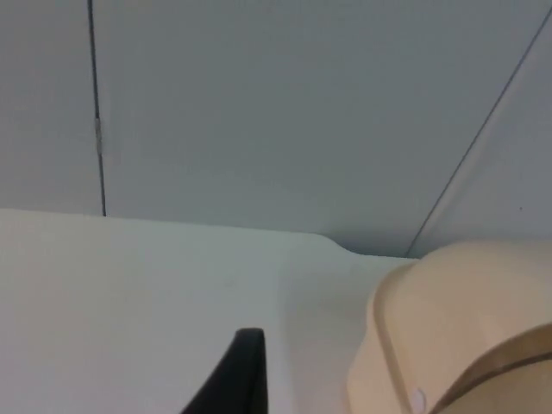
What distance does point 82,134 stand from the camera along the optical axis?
54.7 cm

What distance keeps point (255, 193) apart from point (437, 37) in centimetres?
26.1

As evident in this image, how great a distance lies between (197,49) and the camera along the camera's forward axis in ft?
1.59

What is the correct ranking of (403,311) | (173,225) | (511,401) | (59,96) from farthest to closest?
1. (173,225)
2. (59,96)
3. (403,311)
4. (511,401)

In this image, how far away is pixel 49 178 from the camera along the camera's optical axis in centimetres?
59.1

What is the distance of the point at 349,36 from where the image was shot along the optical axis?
48.8cm

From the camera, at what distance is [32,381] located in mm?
484

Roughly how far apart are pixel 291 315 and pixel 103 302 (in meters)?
0.20

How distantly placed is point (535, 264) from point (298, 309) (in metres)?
0.29

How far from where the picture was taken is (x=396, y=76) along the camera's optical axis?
20.57 inches

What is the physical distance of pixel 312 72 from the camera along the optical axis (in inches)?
20.19

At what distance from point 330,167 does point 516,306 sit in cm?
30.0

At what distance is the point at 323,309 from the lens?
60.9 cm

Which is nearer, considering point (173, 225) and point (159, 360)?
point (159, 360)

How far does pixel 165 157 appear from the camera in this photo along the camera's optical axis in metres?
0.58

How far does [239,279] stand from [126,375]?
0.543 feet

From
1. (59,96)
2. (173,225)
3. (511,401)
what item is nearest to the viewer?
(511,401)

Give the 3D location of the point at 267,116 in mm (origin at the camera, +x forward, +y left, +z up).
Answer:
(546, 12, 104)

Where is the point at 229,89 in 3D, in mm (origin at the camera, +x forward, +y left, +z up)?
(520, 49, 125)

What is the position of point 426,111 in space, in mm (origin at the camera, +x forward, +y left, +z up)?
(556, -154, 110)

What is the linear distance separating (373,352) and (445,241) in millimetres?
321

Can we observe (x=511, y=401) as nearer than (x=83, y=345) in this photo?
Yes

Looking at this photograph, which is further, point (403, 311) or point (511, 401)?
point (403, 311)
